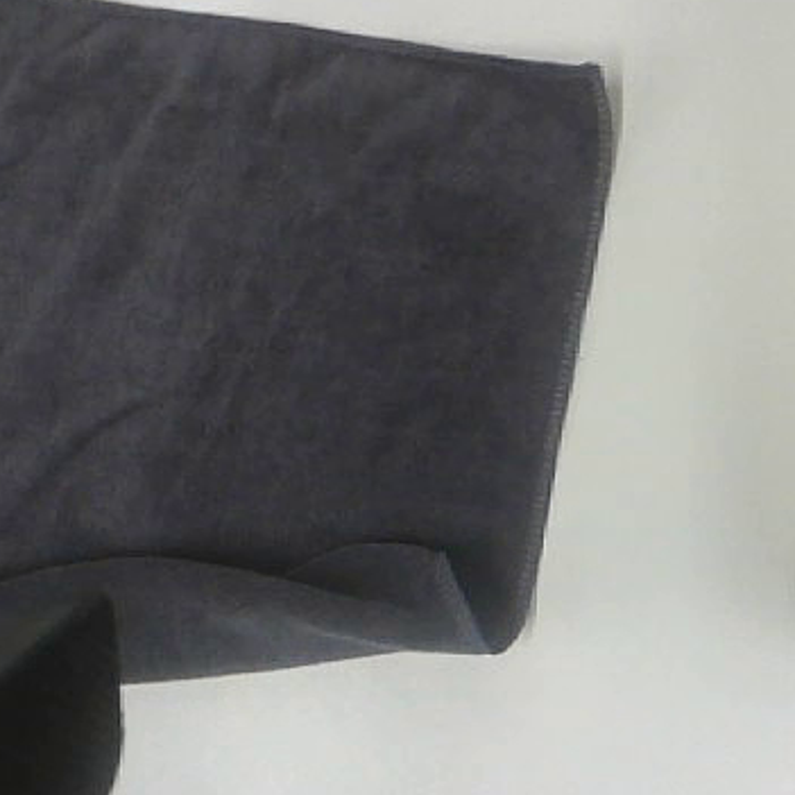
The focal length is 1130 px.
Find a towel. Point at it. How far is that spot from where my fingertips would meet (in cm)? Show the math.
Where the fingertips would meet: pixel (509, 673), depth ≈ 12.0 cm
Towel: pixel (214, 306), depth ≈ 47.6 cm
Forward = object depth − fingertip depth = 47.6 − 12.0 = 35.6 cm
Right of the fingertips ≈ -12.3 cm
Down from the fingertips ≈ -6.1 cm
Total distance = √(forward² + right² + down²) = √(35.6² + (-12.3)² + (-6.1)²) = 38.2 cm
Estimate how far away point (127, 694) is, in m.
0.455
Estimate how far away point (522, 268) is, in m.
0.464
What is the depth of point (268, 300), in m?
0.474
